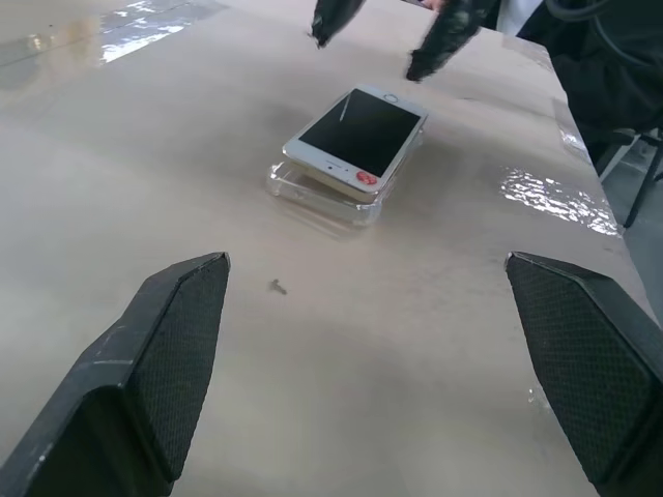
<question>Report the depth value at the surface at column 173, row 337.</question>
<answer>Approximately 6.7 centimeters</answer>
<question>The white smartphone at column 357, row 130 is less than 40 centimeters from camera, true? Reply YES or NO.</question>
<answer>YES</answer>
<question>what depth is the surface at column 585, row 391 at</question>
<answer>Approximately 7.0 centimeters</answer>
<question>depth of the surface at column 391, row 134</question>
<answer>Approximately 23.8 centimeters</answer>
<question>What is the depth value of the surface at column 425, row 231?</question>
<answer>Approximately 20.3 centimeters</answer>
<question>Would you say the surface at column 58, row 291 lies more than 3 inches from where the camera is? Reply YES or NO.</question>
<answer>YES</answer>
